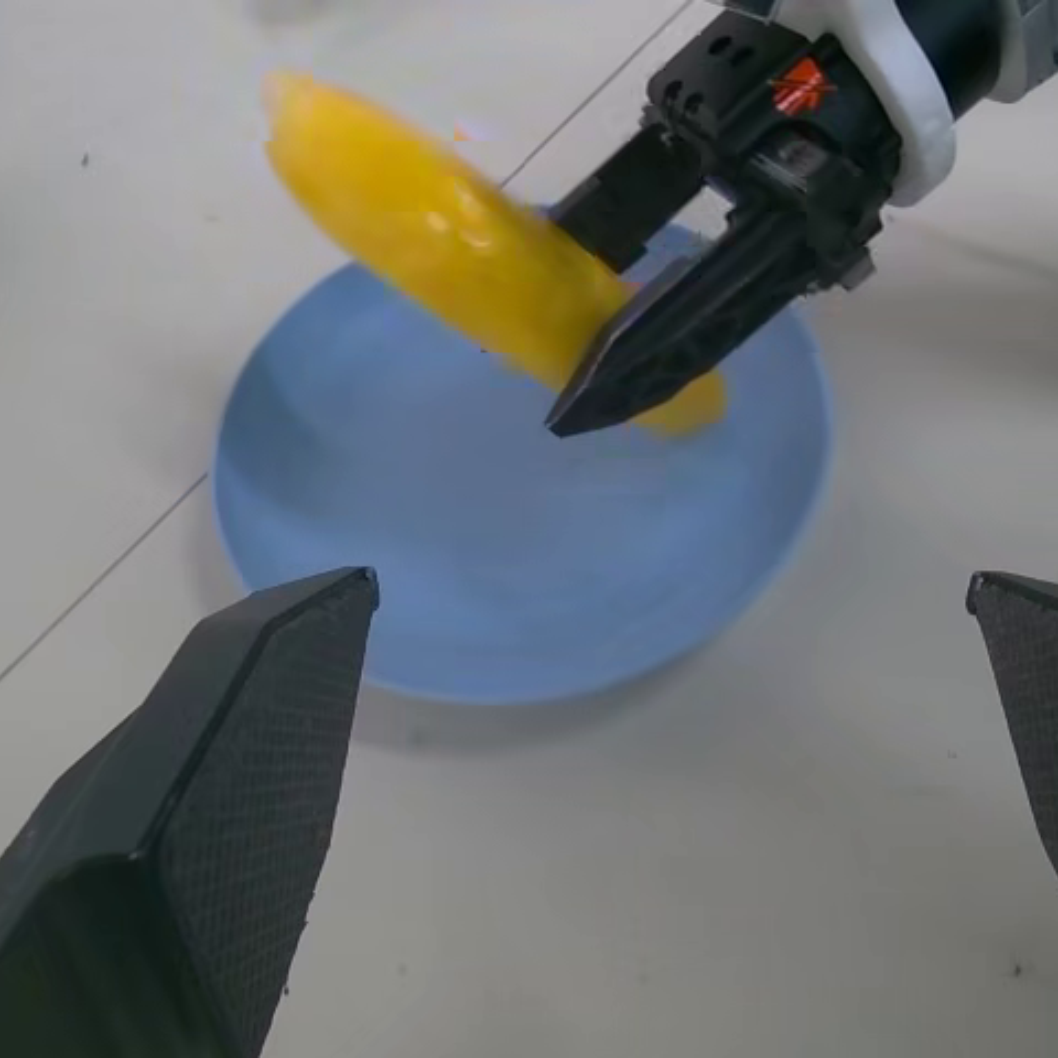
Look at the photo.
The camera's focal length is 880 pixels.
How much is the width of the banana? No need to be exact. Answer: Approx. 3 cm
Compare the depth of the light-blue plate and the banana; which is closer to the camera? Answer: The banana
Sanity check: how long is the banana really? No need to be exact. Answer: Approx. 9 cm
